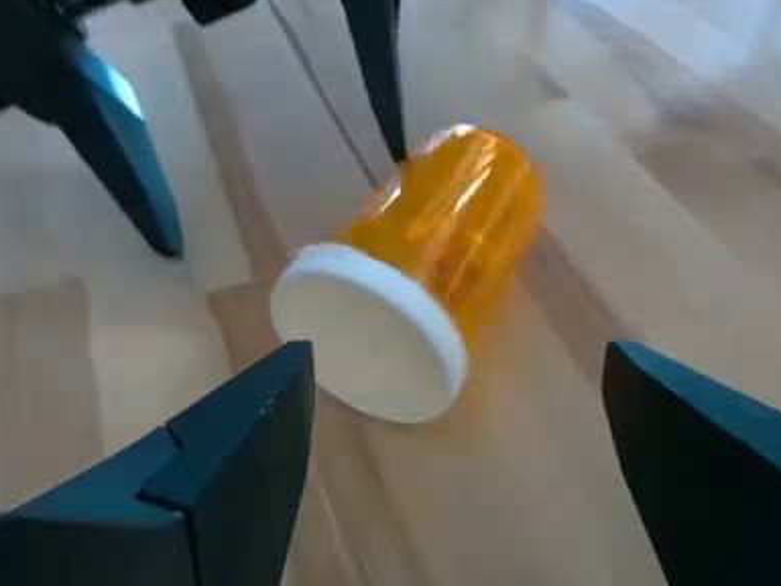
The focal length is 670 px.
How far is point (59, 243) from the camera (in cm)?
19.2
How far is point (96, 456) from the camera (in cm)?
14.8
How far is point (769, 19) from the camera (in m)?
0.30
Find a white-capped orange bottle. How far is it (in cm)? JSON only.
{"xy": [387, 296], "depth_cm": 12.8}
